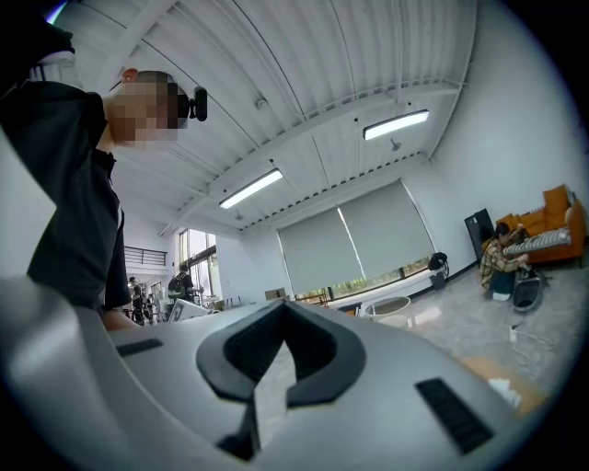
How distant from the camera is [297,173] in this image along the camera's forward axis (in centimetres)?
252.4

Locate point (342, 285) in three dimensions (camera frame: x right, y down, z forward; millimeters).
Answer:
(1317, 1253, 3107)

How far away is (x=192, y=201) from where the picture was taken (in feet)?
7.427

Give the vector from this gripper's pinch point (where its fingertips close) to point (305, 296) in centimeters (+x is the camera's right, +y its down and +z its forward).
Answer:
(44.4, 156.5, 326.5)

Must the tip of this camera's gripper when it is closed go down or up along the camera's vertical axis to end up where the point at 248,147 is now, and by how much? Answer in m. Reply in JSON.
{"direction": "up", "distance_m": 1.257}

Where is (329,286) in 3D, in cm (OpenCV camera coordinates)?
(99.2, 128.4, 317.8)

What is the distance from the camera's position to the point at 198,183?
2.030m

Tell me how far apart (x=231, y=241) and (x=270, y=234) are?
148.3 cm

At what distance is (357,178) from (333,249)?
6.022ft

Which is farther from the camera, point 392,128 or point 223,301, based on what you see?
point 223,301

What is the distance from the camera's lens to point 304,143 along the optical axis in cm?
188.7

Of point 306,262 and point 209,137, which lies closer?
point 209,137

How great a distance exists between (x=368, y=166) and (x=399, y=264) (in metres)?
2.324

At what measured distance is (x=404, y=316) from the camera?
1259 millimetres

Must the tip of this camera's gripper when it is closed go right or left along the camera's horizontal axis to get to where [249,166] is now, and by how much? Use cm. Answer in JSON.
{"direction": "left", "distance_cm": 53.3}

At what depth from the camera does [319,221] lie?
3.569 m

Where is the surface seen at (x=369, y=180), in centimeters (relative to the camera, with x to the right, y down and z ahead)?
(195.8, -127.0, 295.5)

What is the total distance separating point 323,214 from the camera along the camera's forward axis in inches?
139.95

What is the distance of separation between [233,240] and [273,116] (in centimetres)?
382.0

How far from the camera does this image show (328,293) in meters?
3.187

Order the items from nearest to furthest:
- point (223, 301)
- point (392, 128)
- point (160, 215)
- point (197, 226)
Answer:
point (392, 128), point (160, 215), point (197, 226), point (223, 301)

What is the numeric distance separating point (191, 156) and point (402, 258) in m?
4.333

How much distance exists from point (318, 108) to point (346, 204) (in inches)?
95.24

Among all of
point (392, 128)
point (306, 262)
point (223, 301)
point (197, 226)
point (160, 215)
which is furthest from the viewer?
point (223, 301)

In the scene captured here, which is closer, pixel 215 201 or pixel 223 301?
pixel 215 201

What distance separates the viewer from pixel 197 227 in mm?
2854

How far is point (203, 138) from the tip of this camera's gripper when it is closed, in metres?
2.065
